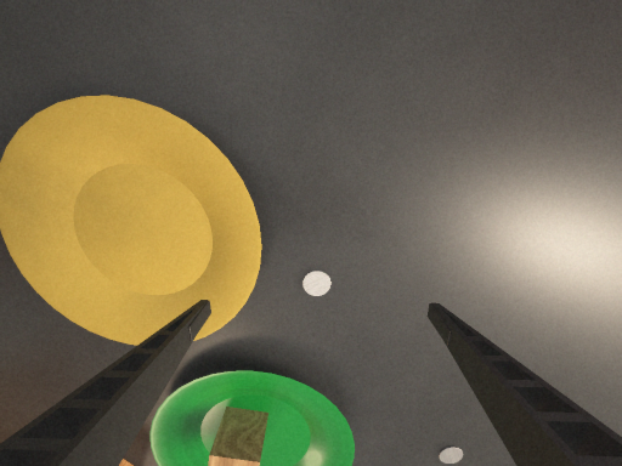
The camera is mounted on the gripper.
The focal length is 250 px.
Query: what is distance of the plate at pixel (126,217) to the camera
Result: around 177 mm
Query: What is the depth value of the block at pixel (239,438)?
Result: around 205 mm
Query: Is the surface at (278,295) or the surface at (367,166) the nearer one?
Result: the surface at (367,166)
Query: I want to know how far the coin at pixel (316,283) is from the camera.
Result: around 192 mm
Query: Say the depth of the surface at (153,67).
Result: around 153 mm
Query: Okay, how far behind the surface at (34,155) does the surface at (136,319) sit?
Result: around 37 mm
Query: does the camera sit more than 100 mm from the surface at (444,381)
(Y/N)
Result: Y
